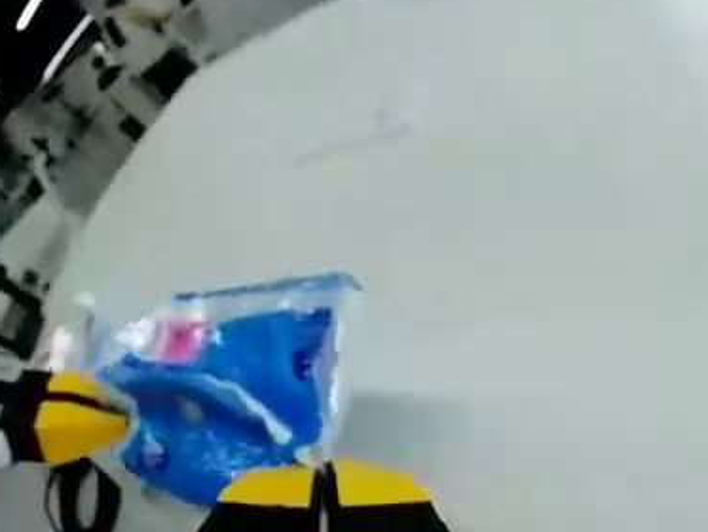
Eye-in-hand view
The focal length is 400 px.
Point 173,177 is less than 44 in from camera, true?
yep
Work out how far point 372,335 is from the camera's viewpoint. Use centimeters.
24.3 cm.
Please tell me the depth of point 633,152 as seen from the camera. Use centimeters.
21.8 cm, roughly.
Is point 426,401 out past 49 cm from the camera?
nope
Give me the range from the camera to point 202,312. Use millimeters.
Maybe 183 mm.
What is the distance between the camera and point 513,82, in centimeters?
Depth: 31.4 cm.
